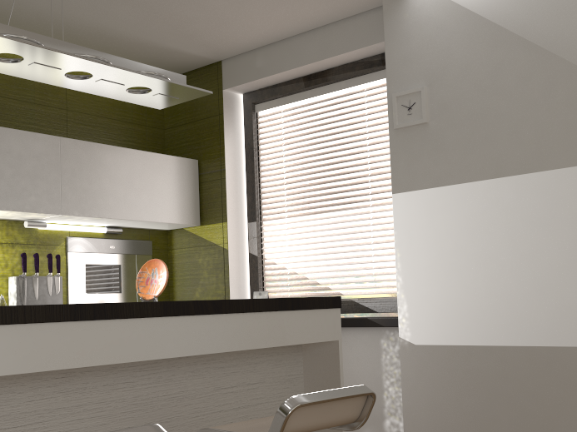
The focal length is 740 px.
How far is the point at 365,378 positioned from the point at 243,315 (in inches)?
53.8

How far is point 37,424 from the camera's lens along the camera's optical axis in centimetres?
229

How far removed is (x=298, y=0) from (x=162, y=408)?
2.24 metres

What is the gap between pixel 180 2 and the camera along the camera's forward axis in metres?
3.81

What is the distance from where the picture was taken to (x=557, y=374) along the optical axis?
3222 mm

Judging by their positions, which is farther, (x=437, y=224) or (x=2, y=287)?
(x=2, y=287)

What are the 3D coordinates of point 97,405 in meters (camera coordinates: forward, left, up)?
(2.48, 0.66, -0.65)

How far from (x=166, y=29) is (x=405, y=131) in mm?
1475

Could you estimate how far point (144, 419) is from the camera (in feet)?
8.63

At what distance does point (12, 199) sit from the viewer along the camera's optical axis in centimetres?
372

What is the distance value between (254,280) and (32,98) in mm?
1732

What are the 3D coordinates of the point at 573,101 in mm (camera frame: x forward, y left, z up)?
(3272, -1213, 484)

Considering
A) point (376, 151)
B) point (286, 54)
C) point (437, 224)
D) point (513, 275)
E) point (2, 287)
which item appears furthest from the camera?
point (376, 151)

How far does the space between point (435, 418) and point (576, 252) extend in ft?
3.35

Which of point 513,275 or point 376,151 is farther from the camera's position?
point 376,151

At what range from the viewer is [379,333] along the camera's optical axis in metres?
3.91

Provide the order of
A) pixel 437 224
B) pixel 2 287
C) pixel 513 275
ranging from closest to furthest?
1. pixel 513 275
2. pixel 437 224
3. pixel 2 287

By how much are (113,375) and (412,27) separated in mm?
2301

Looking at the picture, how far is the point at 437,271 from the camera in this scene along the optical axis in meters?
3.61

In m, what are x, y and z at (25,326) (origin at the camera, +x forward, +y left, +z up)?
(2.07, 0.76, -0.32)

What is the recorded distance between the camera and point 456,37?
143 inches

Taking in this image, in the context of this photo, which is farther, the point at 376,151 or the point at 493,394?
the point at 376,151

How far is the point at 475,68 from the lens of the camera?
140 inches
